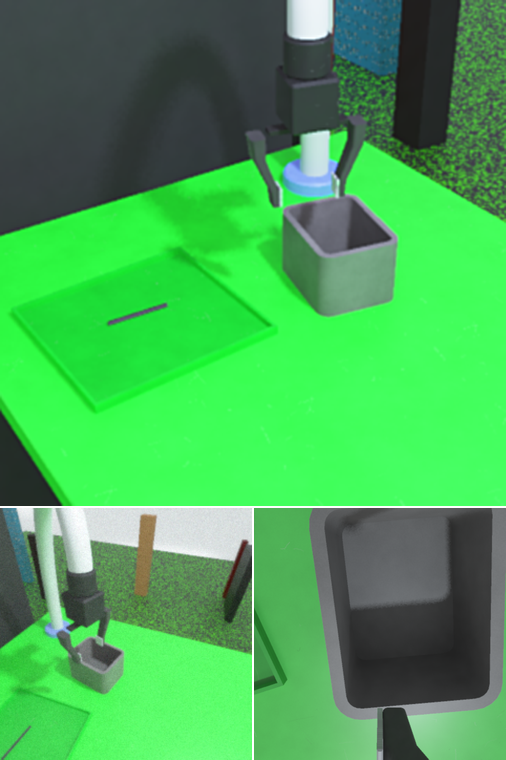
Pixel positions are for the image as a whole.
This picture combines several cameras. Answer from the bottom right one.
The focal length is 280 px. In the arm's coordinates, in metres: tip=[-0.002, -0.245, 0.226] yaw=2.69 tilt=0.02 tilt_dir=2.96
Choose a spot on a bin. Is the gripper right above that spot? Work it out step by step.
Bin: pixel (411, 598)
Going straight down, the gripper lands at: (339, 628)
Error right in the image ≈ 0.063 m
Error up in the image ≈ 0.027 m
Image right, in the arm's axes = (cos(yaw), sin(yaw)) = (cos(2.69), sin(2.69)) = (-0.900, 0.436)
Image up, in the arm's axes = (-sin(yaw), cos(yaw)) = (-0.436, -0.900)
Move = error right × image right + error up × image up = 0.063 × (-0.900, 0.436) + 0.027 × (-0.436, -0.900) = (-0.068, 0.003) m
Goal = tip + move = (-0.002, -0.245) + (-0.068, 0.003) = (-0.070, -0.242) m
Distance to move = √((-0.068)² + 0.003²) = 0.068 m
Lined up (within 0.02 m)? 0.068 ≥ 0.02, so no
